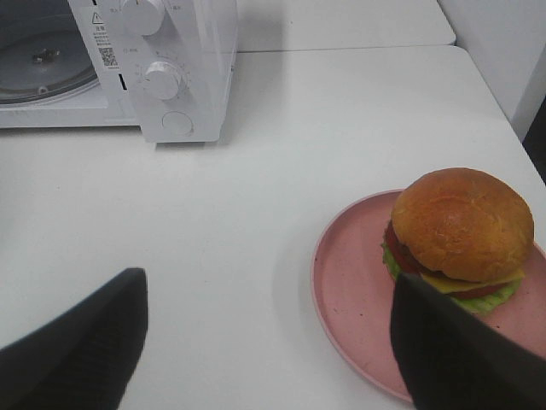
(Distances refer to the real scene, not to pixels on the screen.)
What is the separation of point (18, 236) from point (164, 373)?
22.9 centimetres

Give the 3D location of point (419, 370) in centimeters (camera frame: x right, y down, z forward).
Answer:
(3.5, 4.4, 10.4)

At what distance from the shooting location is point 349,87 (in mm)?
604

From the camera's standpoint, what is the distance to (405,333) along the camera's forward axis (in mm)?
112

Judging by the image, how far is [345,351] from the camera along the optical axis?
0.339 metres

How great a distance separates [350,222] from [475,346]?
0.345 meters

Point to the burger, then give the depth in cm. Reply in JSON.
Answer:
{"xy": [461, 225], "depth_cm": 31.7}

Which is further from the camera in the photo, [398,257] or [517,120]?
[517,120]

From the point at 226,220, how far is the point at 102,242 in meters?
0.127

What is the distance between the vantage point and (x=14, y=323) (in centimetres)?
38.3

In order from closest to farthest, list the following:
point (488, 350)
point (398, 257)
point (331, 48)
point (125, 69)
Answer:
point (488, 350), point (398, 257), point (125, 69), point (331, 48)

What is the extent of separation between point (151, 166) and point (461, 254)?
35.5 centimetres

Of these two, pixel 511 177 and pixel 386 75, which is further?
pixel 386 75

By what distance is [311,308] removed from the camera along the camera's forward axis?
37.8cm

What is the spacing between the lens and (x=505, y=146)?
0.505m

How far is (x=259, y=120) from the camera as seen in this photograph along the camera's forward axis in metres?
0.564

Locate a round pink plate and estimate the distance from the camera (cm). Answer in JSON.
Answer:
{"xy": [350, 283], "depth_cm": 38.6}

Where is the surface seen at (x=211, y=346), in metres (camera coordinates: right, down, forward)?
(-0.052, 0.132, 0.360)

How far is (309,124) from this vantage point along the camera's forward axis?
0.553 m
